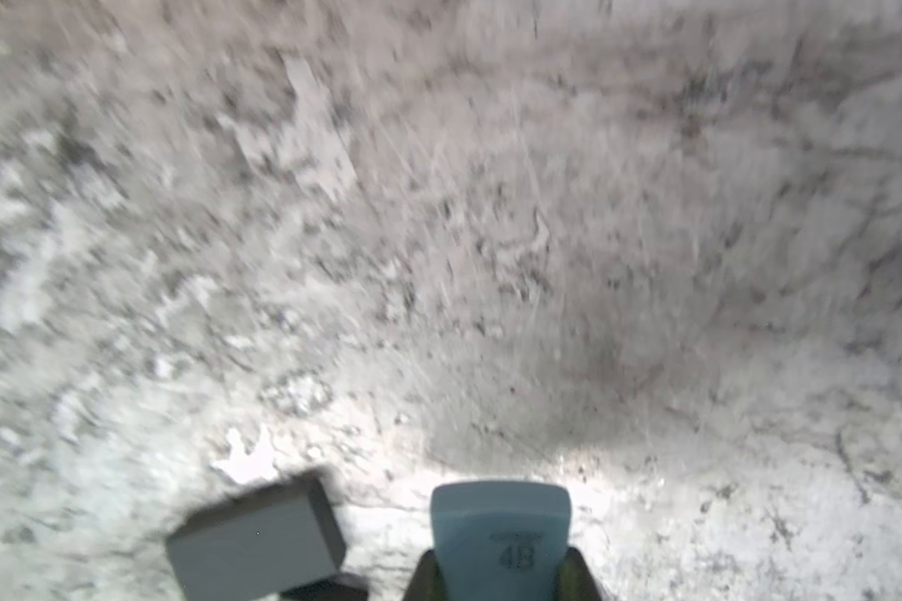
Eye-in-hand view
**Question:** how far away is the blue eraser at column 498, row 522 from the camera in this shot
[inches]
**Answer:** It's roughly 3 in from the lens.

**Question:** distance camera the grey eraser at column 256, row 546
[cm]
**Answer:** The camera is 14 cm from the grey eraser at column 256, row 546.

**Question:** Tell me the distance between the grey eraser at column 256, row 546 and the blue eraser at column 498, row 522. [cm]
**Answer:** I'd say 9 cm.

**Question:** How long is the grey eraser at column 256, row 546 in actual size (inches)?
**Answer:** close to 2 in

